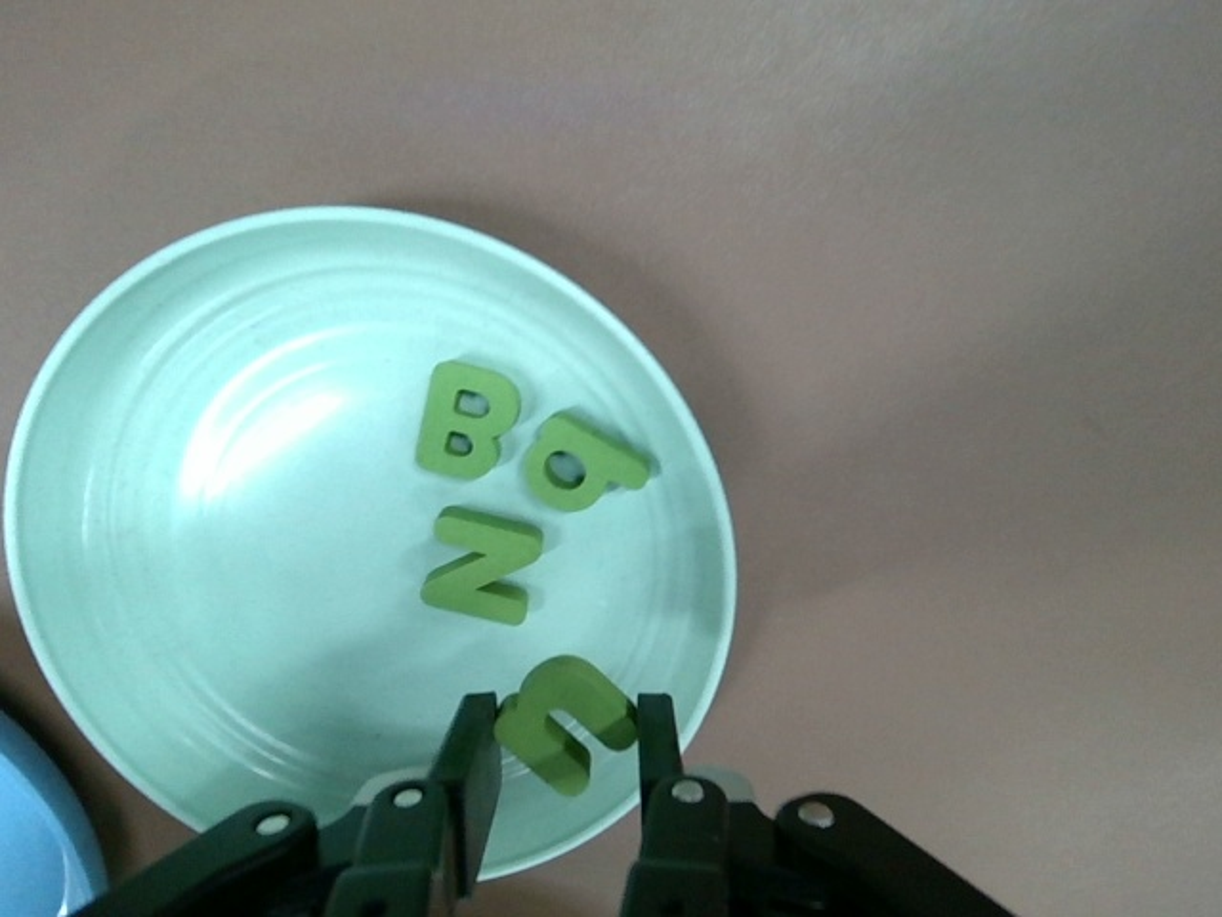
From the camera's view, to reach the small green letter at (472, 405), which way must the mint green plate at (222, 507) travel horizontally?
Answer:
right
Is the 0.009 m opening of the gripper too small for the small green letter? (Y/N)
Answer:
Y.
